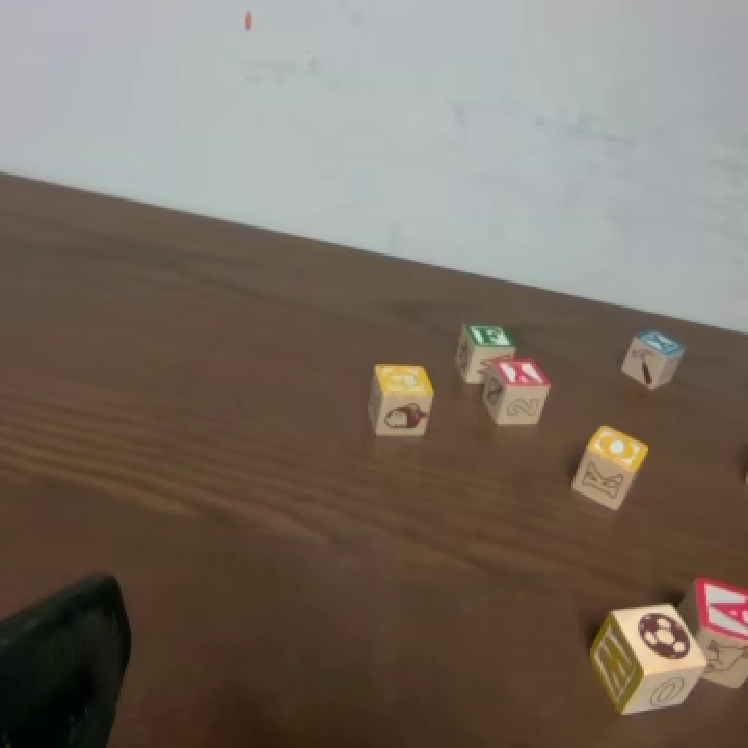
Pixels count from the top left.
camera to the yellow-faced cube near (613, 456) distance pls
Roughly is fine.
15 inches.
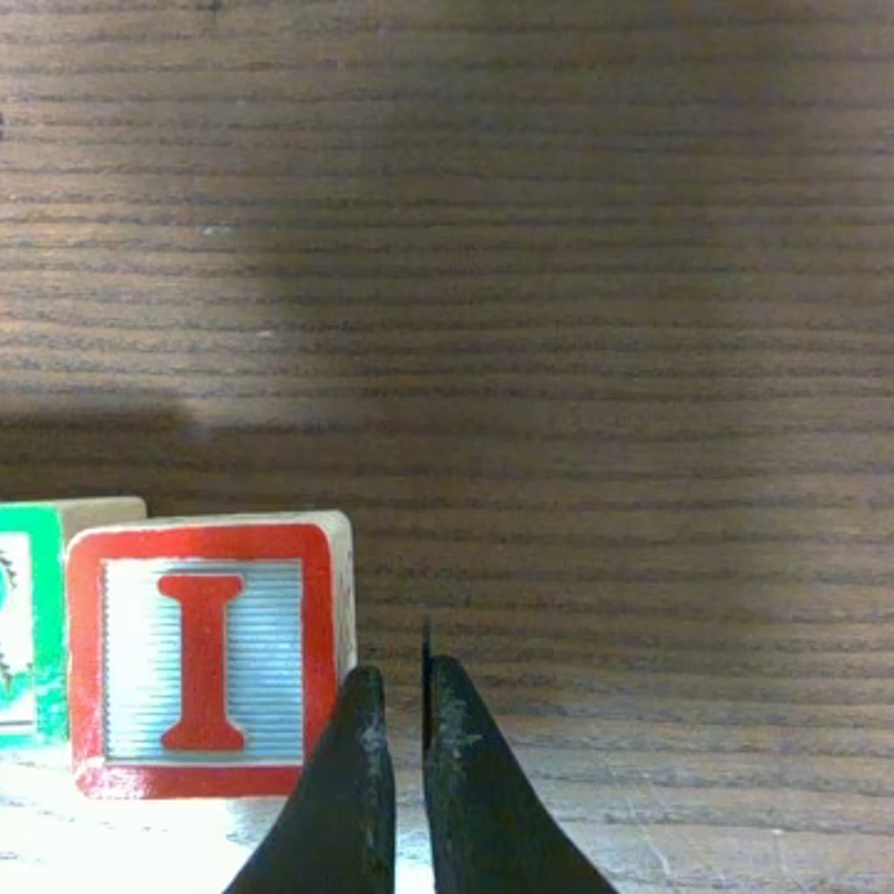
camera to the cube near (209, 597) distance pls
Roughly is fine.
4 inches.
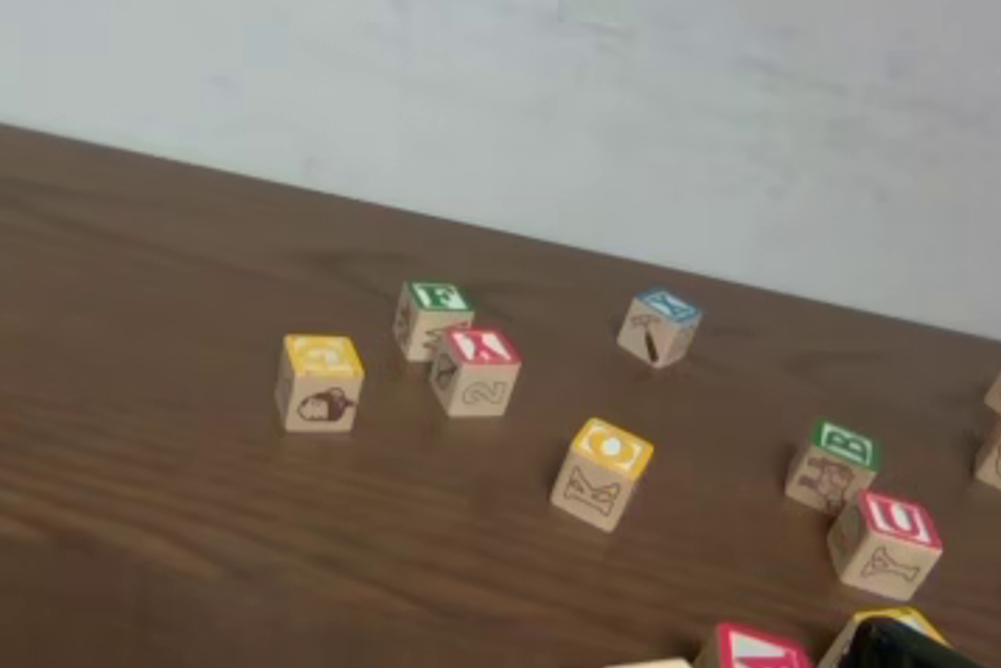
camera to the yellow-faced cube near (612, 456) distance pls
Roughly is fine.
15 inches.
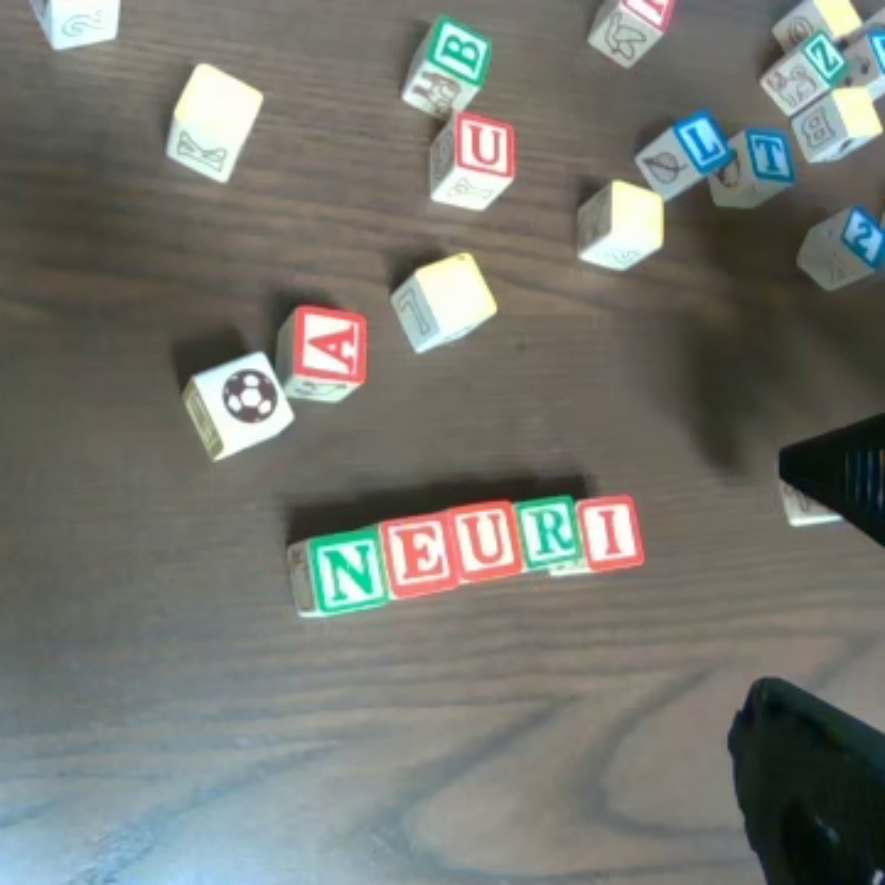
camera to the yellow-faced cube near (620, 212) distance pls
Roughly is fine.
15 inches.
